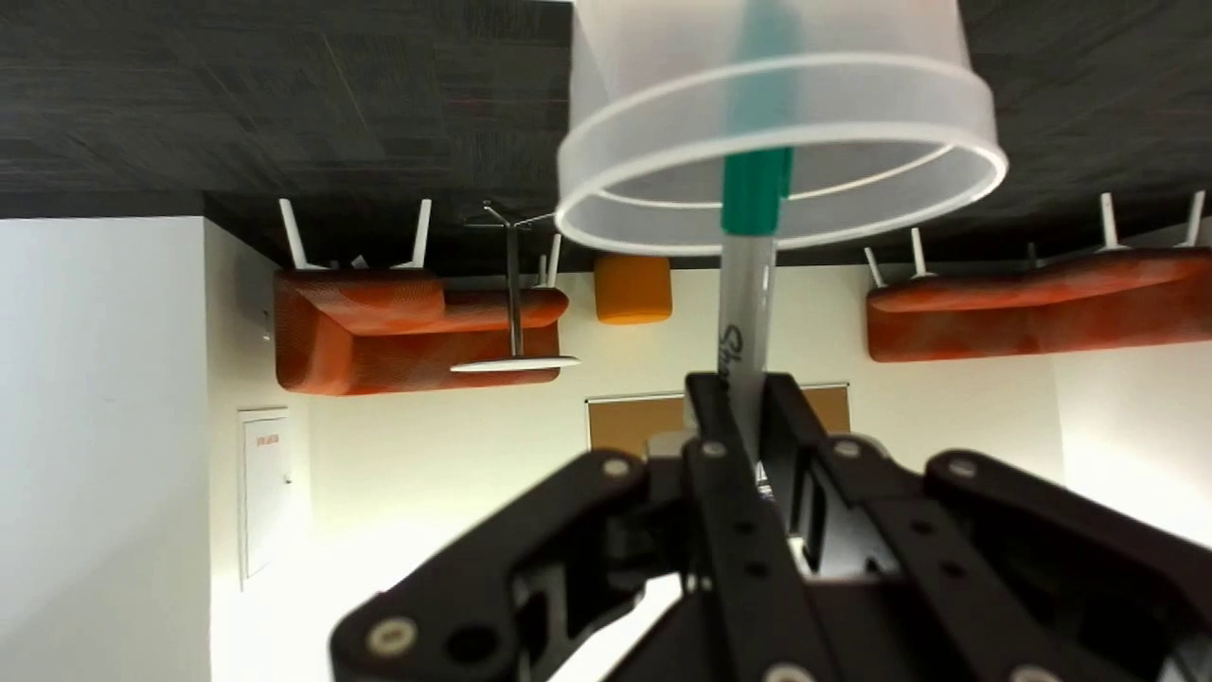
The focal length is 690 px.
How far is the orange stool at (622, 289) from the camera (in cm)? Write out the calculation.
Actual size ≈ 46.0 cm
Opposite edges: (596, 289), (670, 289)
Size in pixels = 670 - 596 = 74 px
Distance from the camera = focal length · actual size / size in pixels = 690 · 46.0 / 74 = 428.9 cm
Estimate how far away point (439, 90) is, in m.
2.00
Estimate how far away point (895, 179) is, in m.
0.17
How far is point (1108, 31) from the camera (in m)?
1.90
